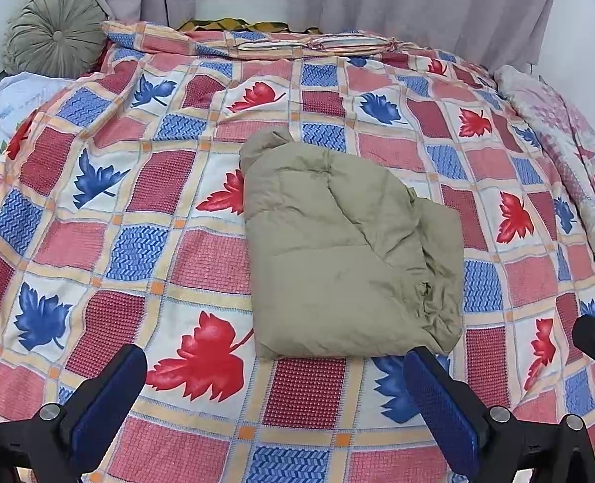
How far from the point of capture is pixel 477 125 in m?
0.706

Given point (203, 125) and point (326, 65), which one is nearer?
point (203, 125)

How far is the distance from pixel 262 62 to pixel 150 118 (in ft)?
1.109

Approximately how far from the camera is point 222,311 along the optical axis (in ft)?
1.353

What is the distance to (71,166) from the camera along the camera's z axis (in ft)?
1.544

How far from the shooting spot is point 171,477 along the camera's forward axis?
0.274 meters

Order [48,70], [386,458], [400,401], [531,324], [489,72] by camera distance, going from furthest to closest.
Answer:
1. [489,72]
2. [48,70]
3. [531,324]
4. [400,401]
5. [386,458]

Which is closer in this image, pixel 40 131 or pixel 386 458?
pixel 386 458

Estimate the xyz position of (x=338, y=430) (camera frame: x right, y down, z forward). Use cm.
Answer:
(5.7, 24.0, 34.1)

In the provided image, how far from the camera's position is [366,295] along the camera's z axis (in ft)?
1.115

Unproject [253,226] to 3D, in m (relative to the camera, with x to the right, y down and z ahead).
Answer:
(-0.058, -0.020, 0.409)

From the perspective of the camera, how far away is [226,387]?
35.9cm

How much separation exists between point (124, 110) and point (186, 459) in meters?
0.693

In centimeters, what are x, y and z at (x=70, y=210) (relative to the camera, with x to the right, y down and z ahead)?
(-41.7, -6.4, 45.8)

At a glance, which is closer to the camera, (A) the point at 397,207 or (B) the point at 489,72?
(A) the point at 397,207

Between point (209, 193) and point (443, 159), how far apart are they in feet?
1.697

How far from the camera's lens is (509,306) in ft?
1.518

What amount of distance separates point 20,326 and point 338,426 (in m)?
0.514

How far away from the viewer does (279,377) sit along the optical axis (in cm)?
37.3

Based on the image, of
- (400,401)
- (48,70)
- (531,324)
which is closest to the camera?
(400,401)

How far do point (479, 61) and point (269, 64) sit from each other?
3.071 feet

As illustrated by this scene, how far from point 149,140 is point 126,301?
33.3 centimetres

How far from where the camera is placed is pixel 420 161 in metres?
0.629
